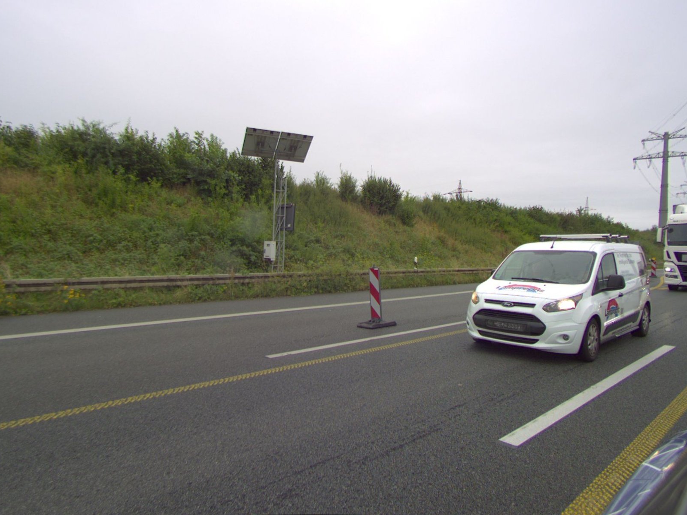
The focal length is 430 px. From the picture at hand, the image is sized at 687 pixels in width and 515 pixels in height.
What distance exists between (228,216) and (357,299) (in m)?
9.45

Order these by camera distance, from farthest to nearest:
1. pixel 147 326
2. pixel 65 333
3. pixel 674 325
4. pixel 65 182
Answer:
pixel 65 182
pixel 674 325
pixel 147 326
pixel 65 333

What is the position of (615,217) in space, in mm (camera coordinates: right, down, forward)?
(46949, -6725, 77299)

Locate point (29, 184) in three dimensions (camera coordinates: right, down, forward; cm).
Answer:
(-1260, -282, 1626)

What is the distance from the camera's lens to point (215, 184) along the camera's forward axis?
2337cm

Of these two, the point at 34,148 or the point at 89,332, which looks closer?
the point at 89,332

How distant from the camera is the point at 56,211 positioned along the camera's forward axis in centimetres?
1591

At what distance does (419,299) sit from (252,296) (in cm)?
540

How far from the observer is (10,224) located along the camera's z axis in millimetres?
13444

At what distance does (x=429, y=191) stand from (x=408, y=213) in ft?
25.4

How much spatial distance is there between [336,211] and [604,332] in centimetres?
2185

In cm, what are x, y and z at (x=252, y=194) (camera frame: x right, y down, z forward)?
(-529, -355, 2449)

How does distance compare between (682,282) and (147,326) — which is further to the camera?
(682,282)

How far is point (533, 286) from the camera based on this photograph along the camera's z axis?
6.63 m

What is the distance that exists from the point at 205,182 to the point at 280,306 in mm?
13148

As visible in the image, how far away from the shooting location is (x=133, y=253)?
14.8m

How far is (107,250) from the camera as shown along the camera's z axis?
1482cm

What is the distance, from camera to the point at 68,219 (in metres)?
15.6

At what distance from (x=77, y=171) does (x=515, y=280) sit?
19222mm

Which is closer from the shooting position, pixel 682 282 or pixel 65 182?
pixel 65 182

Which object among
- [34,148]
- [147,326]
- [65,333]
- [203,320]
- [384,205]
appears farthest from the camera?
[384,205]

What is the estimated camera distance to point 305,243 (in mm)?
22366

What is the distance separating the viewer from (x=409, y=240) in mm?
29099
